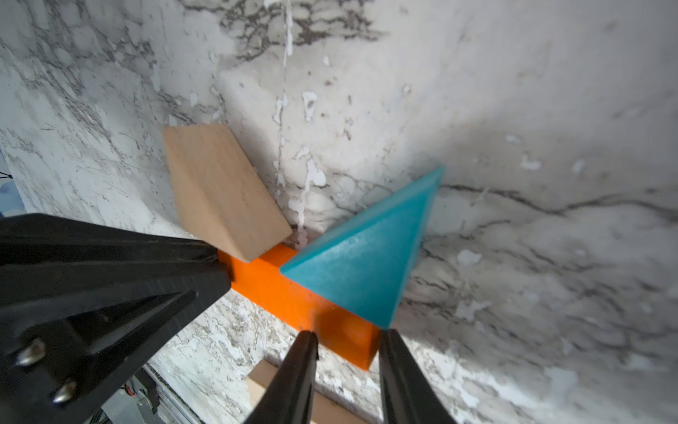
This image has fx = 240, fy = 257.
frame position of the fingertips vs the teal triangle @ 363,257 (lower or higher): lower
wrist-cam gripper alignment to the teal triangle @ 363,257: right 0 in, then up 2 in
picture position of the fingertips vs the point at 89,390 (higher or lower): higher
